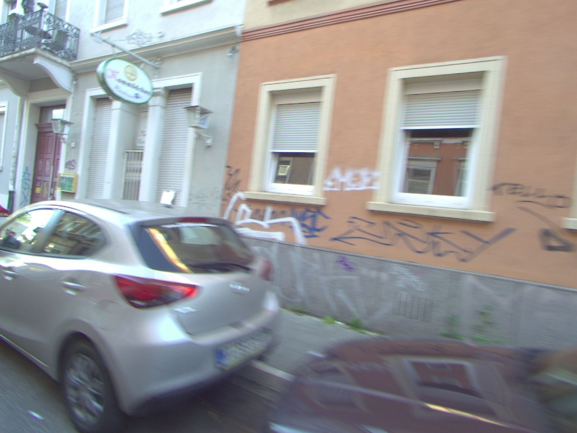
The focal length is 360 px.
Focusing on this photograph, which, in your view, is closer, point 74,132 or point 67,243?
point 67,243

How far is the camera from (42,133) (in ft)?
35.1

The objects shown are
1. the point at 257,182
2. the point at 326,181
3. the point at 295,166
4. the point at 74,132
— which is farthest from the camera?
the point at 74,132

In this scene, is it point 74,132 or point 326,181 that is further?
point 74,132

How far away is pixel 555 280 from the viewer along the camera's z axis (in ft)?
13.4

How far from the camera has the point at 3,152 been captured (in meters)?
11.2

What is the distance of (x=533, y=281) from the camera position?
417cm

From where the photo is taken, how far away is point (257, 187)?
20.3ft

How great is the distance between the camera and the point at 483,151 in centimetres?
452

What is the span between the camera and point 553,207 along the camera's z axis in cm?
414

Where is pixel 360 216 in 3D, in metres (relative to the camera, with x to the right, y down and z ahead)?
(1.05, 0.00, 5.21)

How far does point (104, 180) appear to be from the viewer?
8.39 meters

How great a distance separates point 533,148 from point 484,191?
26.8 inches

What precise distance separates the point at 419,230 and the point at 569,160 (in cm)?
177

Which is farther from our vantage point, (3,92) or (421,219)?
(3,92)

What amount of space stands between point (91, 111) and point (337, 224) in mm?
7296

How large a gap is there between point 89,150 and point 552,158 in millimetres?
9540

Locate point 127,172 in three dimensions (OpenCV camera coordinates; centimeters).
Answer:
(-390, -102, 853)

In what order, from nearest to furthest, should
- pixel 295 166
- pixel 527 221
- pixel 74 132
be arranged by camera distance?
pixel 527 221
pixel 295 166
pixel 74 132

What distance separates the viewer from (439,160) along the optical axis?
30.1ft

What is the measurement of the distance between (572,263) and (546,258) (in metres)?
0.23

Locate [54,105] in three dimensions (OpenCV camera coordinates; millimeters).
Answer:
(-6791, -3103, 10256)

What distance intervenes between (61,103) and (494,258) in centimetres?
1113
